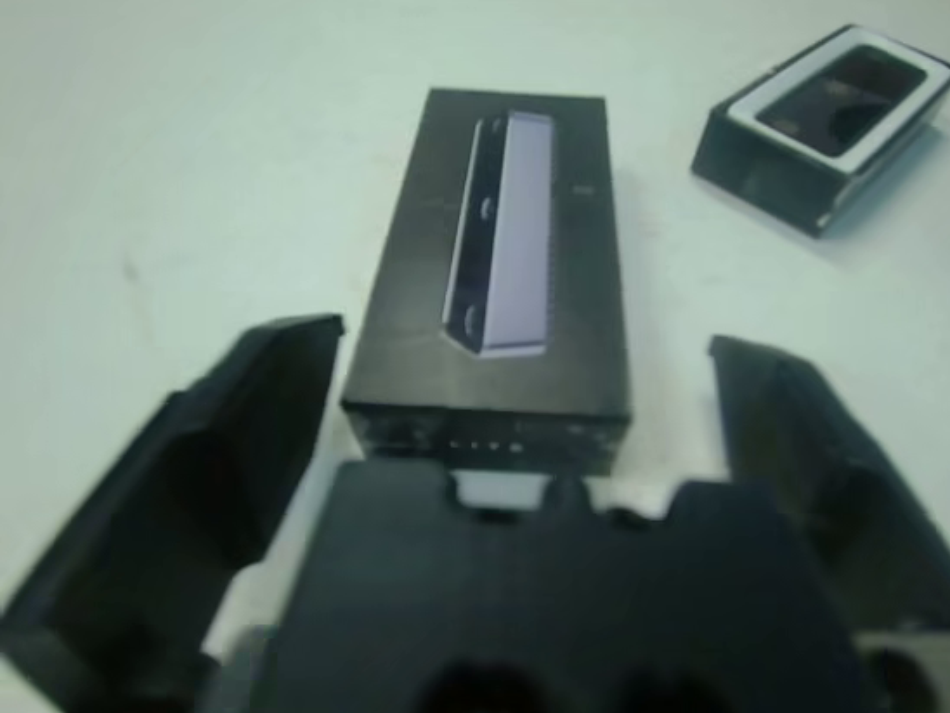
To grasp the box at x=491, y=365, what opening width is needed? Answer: 5 cm or so.
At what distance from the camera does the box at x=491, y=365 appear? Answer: 10 cm or so.
